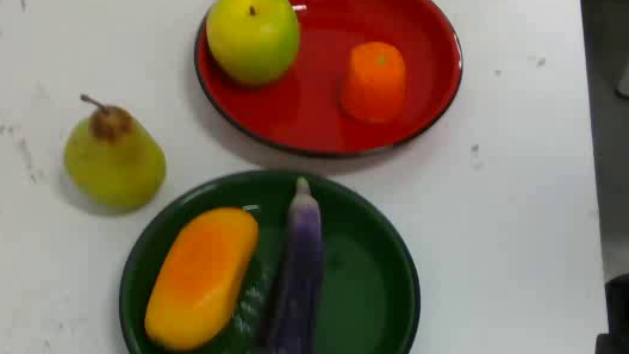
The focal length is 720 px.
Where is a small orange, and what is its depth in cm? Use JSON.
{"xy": [373, 89], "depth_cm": 61.6}
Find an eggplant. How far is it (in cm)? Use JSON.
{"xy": [297, 291], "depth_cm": 52.2}
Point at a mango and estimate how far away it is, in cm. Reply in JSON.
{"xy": [191, 306], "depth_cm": 50.1}
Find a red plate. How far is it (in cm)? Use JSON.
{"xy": [294, 113], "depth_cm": 65.0}
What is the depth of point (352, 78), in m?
0.619
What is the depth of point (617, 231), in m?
1.362
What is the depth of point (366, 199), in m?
0.613
